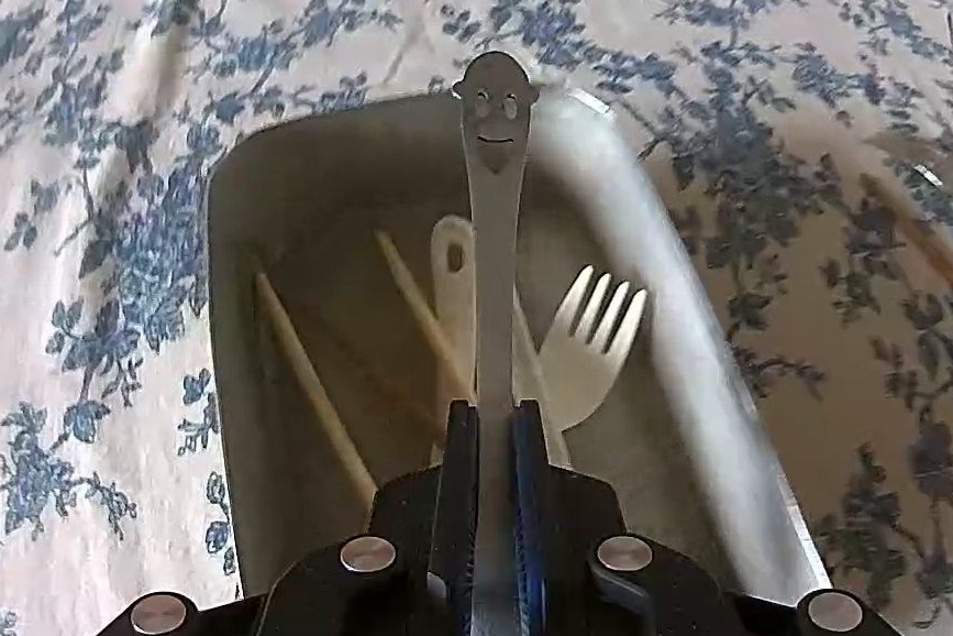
[INFO] true length of the fork at <584, 351>: 0.04 m.
[INFO] farther one between the fork at <584, 351> and the wooden chopstick at <932, 247>: The wooden chopstick.
[INFO] dist the wooden chopstick at <932, 247> to the fork at <584, 351>: 0.17 m.
